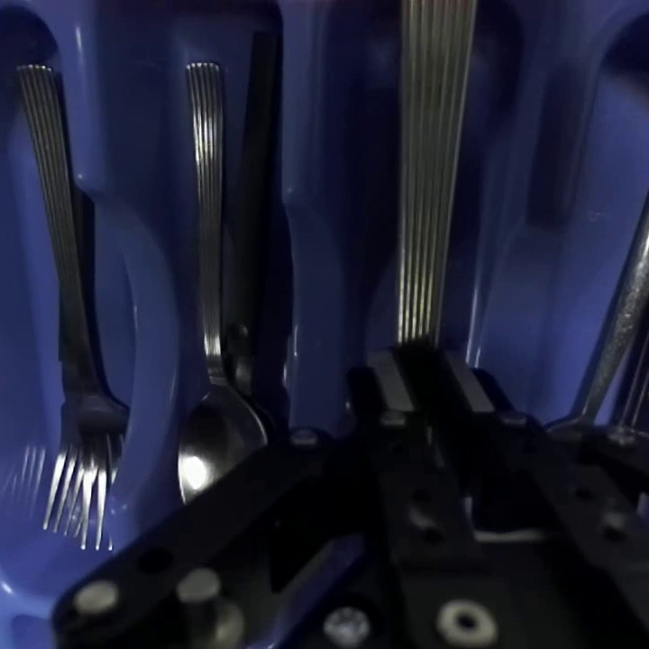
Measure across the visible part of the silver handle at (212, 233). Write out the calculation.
Real span ≈ 12.1 cm
Endpoints: (203, 63), (221, 384)
Span in pixels = √((221 − 203)² + (384 − 63)²) = 322 px
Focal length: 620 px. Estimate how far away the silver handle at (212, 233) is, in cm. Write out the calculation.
Depth = focal length × real span ÷ span in pixels = 620 × 12.1 ÷ 322 = 23.3 cm
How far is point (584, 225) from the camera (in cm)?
21.0
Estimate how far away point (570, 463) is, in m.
0.104
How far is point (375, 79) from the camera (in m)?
0.205
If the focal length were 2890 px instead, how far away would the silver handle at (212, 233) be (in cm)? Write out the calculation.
Depth = focal length × real span ÷ span in pixels = 2890 × 12.1 ÷ 322 = 108.6 cm
